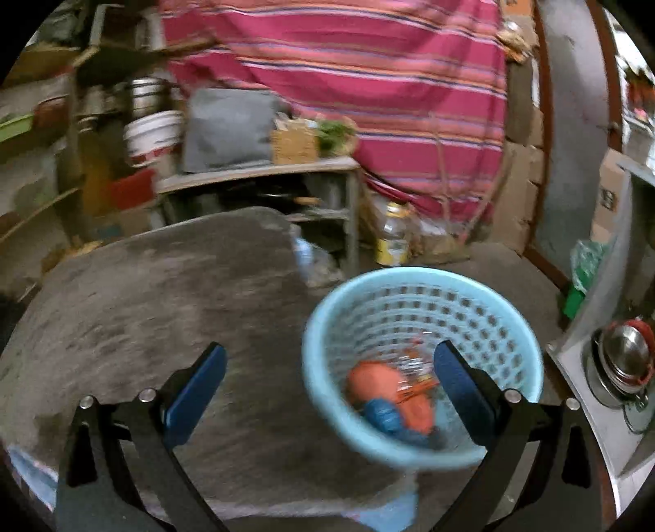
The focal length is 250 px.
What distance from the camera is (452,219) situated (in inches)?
54.04

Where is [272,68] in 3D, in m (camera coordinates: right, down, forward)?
(-0.271, -0.963, 0.907)

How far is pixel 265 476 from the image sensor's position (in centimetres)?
13.0

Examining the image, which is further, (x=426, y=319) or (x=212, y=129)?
(x=212, y=129)

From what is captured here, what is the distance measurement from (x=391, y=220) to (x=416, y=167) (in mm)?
379

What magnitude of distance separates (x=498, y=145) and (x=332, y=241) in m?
1.200

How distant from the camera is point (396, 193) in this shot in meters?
1.307

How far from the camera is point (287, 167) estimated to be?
32.32 inches

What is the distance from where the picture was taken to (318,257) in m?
1.134

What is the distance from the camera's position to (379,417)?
0.265 m

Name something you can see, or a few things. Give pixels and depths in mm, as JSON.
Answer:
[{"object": "basket", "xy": [323, 393], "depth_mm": 183}]

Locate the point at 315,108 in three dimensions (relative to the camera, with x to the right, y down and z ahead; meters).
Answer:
(-0.067, -0.774, 1.042)

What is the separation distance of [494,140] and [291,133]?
1.220 m

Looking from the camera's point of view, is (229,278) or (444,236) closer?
(229,278)

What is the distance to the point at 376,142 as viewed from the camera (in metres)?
1.167

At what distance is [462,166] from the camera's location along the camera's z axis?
4.029 ft

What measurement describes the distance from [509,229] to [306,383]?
68.26 inches

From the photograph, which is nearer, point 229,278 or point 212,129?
point 229,278
